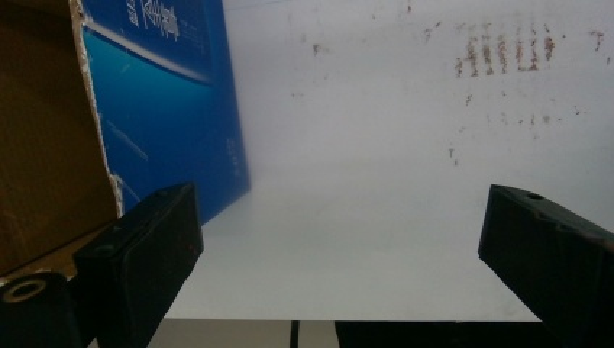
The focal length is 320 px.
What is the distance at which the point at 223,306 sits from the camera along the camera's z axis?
32.8 cm

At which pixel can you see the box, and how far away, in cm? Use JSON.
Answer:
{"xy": [173, 102], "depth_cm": 17.8}

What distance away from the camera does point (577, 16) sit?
236mm

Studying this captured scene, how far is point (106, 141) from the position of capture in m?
0.13

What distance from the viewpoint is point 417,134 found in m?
0.27

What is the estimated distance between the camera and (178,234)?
3.28 inches

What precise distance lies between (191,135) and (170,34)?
0.06 metres

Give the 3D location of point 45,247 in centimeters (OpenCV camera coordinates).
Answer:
(-16.1, 4.5, 19.2)

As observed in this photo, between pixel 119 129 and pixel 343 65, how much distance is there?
7.30 inches

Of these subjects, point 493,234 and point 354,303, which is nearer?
point 493,234

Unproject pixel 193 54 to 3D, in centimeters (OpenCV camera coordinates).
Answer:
(-7.5, -7.9, 20.5)

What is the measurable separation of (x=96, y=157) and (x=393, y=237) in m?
0.25

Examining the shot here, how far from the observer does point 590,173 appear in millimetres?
257

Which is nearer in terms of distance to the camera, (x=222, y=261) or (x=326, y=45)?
(x=326, y=45)

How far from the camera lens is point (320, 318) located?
1.038ft

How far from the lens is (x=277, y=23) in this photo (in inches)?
10.39

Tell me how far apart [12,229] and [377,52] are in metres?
0.27

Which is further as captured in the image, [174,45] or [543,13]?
[543,13]
